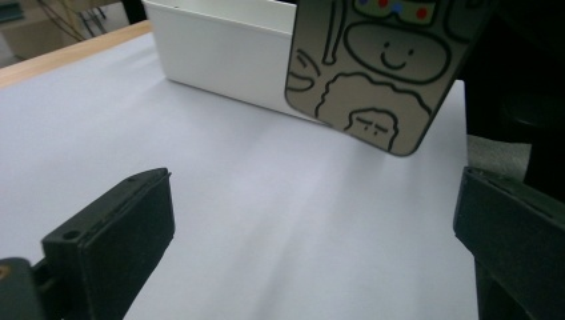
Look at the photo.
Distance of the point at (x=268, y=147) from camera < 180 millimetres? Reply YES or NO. NO
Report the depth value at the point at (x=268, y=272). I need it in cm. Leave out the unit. 19.6
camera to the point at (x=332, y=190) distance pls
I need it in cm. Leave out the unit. 25.6
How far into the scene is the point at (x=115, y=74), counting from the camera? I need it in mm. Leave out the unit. 375
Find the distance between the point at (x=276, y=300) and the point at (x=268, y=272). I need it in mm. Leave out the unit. 19
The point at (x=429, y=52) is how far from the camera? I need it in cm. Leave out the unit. 11.7
